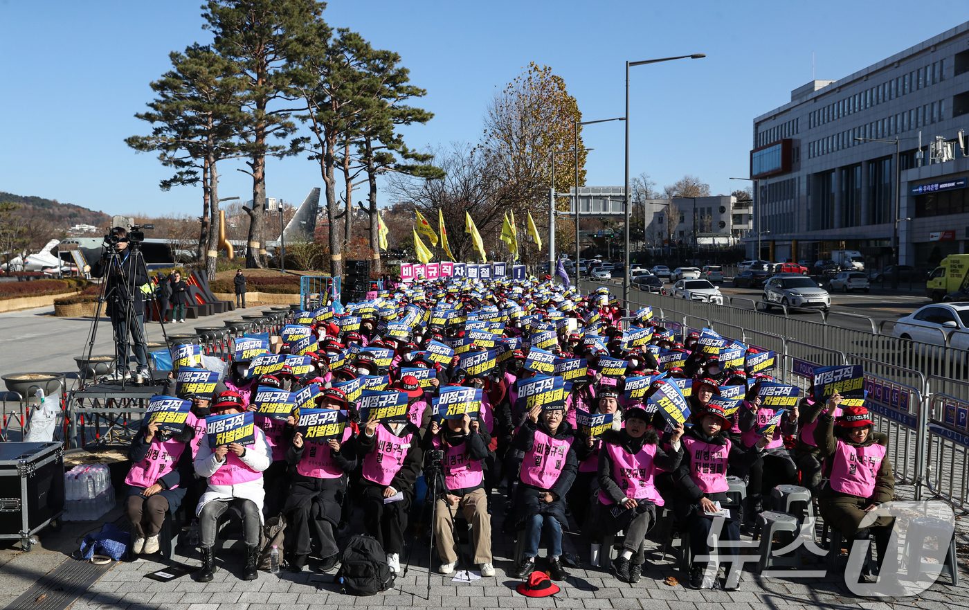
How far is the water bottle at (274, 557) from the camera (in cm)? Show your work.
Endpoints: (274, 545), (274, 573)
True size ≈ 23.2 cm
Apparent size = 573 − 545 = 28 px
Focal length ≈ 760 px
Distance from the camera = focal length × true size ÷ apparent size = 760 × 23.2 ÷ 28 = 629.7 cm
